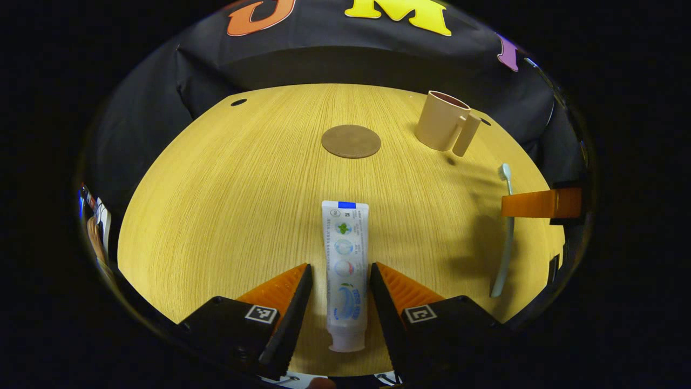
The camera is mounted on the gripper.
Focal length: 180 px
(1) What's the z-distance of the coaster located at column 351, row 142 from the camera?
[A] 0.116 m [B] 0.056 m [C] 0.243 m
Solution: [C]
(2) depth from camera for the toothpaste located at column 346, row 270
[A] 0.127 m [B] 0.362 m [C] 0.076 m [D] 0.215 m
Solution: [A]
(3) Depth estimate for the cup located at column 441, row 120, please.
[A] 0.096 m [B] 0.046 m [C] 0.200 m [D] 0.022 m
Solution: [C]
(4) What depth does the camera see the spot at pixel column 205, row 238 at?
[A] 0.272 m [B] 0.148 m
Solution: [B]
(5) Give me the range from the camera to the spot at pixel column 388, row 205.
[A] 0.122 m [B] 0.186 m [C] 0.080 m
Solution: [B]
